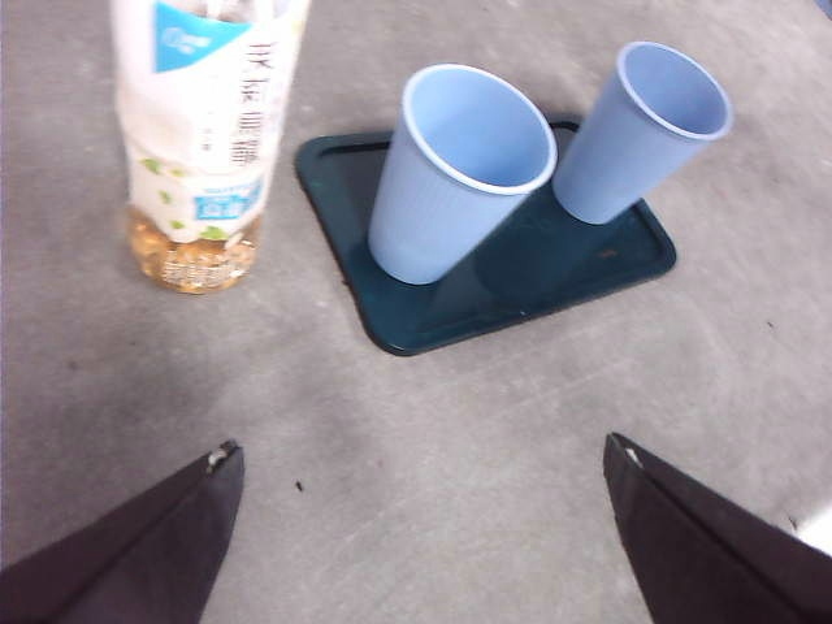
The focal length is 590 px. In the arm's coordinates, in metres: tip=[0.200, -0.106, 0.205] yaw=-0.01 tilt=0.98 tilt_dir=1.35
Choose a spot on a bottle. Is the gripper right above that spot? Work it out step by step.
Bottle: pixel (203, 65)
Going straight down, the gripper lands at: (310, 596)
Error right in the image ≈ -0.070 m
Error up in the image ≈ 0.132 m
Image right, in the arm's axes = (cos(yaw), sin(yaw)) = (cos(-0.01), sin(-0.01)) = (1.000, -0.010)
Image up, in the arm's axes = (-sin(yaw), cos(yaw)) = (0.010, 1.000)
Move = error right · image right + error up · image up = -0.070 · (1.000, -0.010) + 0.132 · (0.010, 1.000) = (-0.069, 0.133) m
New position = tip + move = (0.200, -0.106) + (-0.069, 0.133) = (0.131, 0.027) m
Distance to move = √((-0.069)² + 0.133²) = 0.150 m
Lined up (within 0.02 m)? 0.150 ≥ 0.02, so no
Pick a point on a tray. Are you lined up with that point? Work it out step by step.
Tray: pixel (544, 263)
Going straight down, the gripper lands at: (310, 596)
Error right in the image ≈ 0.138 m
Error up in the image ≈ 0.215 m
Image right, in the arm's axes = (cos(yaw), sin(yaw)) = (cos(-0.01), sin(-0.01)) = (1.000, -0.010)
Image up, in the arm's axes = (-sin(yaw), cos(yaw)) = (0.010, 1.000)
Move = error right · image right + error up · image up = 0.138 · (1.000, -0.010) + 0.215 · (0.010, 1.000) = (0.140, 0.214) m
New position = tip + move = (0.200, -0.106) + (0.140, 0.214) = (0.340, 0.108) m
Distance to move = √(0.140² + 0.214²) = 0.256 m
Lined up (within 0.02 m)? 0.256 ≥ 0.02, so no
